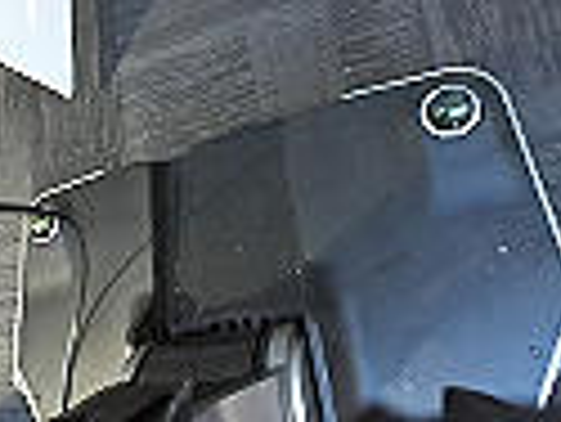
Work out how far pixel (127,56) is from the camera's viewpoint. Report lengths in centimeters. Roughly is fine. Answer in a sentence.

The depth is 84 cm.

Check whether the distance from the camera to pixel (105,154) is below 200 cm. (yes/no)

Yes.

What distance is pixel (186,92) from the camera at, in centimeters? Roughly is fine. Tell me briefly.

About 80 cm from the camera.

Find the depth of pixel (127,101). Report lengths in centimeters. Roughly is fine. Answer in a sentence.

I'd say 84 cm.

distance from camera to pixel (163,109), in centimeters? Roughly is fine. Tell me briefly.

About 81 cm.

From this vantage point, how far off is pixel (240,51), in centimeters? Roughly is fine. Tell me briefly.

Estimated at 78 cm.

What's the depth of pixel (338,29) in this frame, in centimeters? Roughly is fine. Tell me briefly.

73 cm from the camera.

